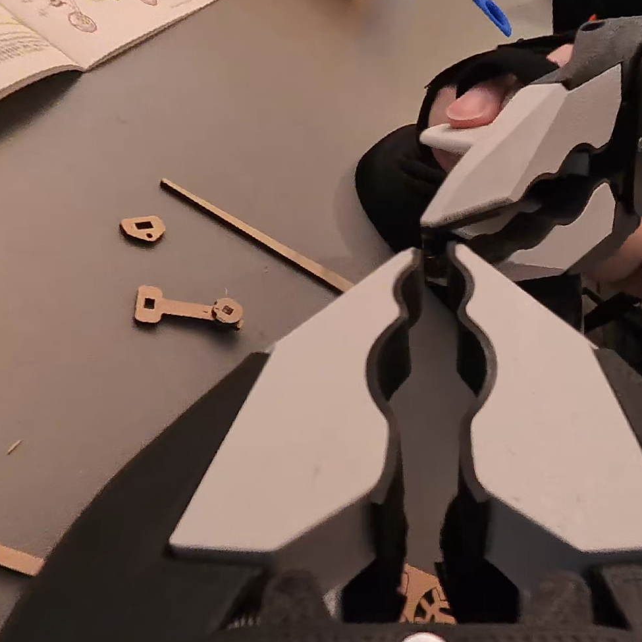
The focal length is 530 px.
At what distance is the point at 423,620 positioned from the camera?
0.639 feet

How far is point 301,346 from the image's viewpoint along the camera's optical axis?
101 mm

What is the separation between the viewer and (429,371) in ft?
0.870

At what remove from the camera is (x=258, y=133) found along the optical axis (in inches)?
10.93

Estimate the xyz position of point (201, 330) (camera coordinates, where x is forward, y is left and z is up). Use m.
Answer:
(0.212, 0.040, -0.003)

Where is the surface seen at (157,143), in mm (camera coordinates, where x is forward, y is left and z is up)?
(242, 64, 76)

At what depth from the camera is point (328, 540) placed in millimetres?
70

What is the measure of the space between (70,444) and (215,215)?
105 millimetres

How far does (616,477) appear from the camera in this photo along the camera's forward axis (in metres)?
0.066

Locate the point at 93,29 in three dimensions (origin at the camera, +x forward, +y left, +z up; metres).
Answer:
(0.248, 0.090, 0.125)

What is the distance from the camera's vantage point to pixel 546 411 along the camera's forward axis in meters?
0.077

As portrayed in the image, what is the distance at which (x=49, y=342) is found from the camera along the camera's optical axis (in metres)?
0.185

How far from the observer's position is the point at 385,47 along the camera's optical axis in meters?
0.397
